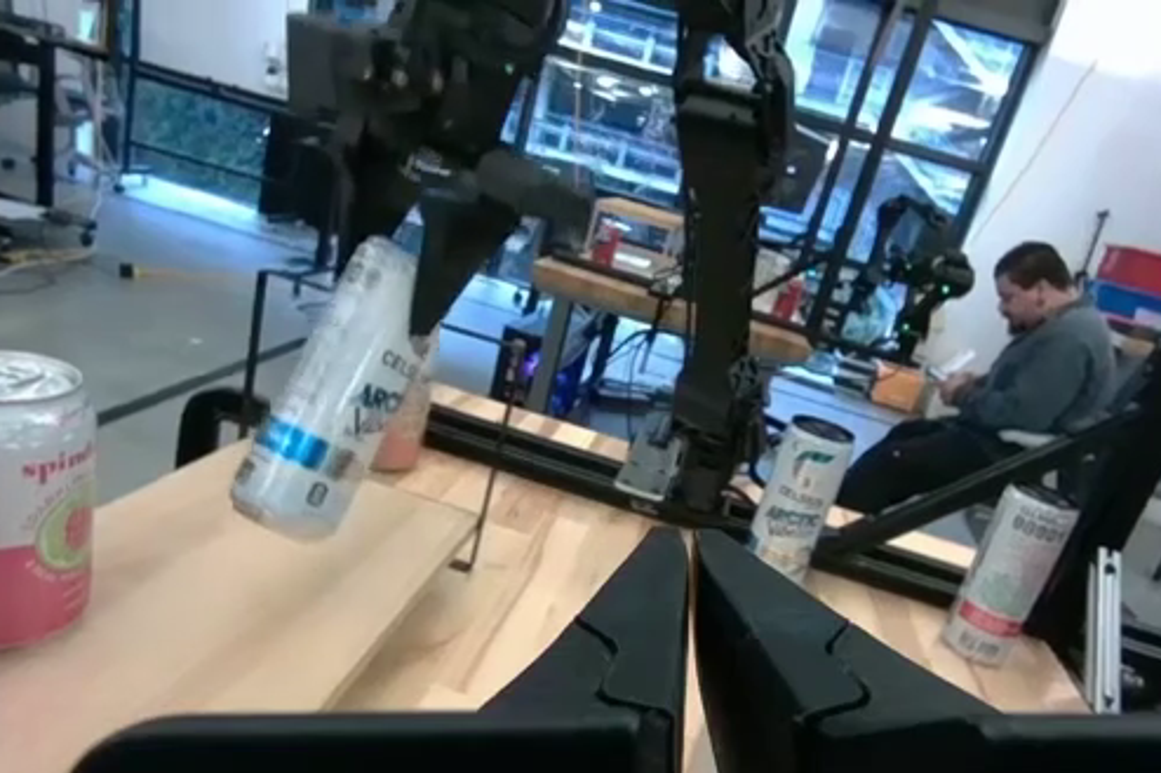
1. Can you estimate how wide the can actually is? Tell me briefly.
0.052m wide.
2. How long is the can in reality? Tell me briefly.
Around 0.155m long.
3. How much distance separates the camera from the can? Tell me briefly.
Estimated at 0.382m.
